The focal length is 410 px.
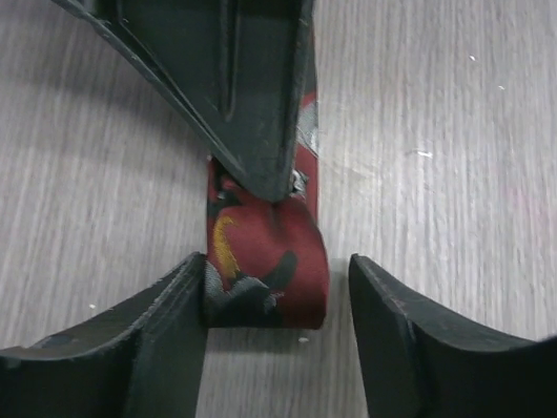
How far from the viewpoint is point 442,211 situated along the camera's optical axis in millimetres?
165

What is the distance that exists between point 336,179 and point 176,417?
0.340 ft

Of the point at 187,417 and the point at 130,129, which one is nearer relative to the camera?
the point at 187,417

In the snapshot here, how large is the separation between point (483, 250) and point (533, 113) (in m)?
0.07

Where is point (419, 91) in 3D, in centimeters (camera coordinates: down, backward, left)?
(-5.1, -17.8, -6.2)

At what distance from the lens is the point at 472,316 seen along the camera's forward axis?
15.5 centimetres

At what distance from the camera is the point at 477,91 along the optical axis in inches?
7.07

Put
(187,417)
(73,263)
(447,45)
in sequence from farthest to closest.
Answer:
(447,45), (73,263), (187,417)

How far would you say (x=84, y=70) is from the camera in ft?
0.57

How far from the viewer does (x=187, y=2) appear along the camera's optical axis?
4.59 inches

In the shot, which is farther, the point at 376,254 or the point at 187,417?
the point at 376,254

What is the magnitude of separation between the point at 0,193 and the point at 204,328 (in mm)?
97

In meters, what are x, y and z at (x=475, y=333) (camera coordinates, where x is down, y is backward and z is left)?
(0.024, -0.076, -0.037)

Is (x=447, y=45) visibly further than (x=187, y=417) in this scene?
Yes

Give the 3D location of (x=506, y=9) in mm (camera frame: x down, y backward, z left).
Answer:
(-94, -191, -108)

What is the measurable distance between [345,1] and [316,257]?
4.95 inches

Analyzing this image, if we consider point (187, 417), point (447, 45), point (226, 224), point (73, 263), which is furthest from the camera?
point (447, 45)

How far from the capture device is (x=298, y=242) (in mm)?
132

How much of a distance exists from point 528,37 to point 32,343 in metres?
0.24

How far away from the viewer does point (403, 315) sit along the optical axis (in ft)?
0.29

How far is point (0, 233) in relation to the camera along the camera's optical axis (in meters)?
0.16

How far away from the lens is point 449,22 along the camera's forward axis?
188 mm
